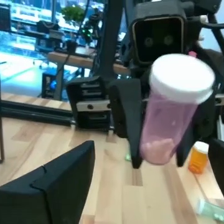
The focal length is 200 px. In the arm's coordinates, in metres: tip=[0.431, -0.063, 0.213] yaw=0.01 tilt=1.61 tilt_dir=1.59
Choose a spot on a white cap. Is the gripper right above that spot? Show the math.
White cap: pixel (181, 78)
Going straight down, the gripper lands at: (152, 148)
Gap right in the image ≈ 0.002 m
Gap up in the image ≈ -0.010 m (as if seen from straight overhead; perspective puts the point's pixel above the landing spot)
Image right, in the arm's axes = (cos(yaw), sin(yaw)) = (cos(0.01), sin(0.01)) = (1.000, 0.010)
Image up, in the arm's axes = (-sin(yaw), cos(yaw)) = (-0.010, 1.000)
Move = gap right × image right + gap up × image up = 0.002 × (1.000, 0.010) + (-0.010) × (-0.010, 1.000) = (0.002, -0.010) m
Goal = tip + move = (0.431, -0.063) + (0.002, -0.010) = (0.433, -0.073) m
Length of the move = √(0.002² + (-0.010)²) = 0.010 m
Lined up (within 0.02 m)? 0.010 < 0.02, so yes
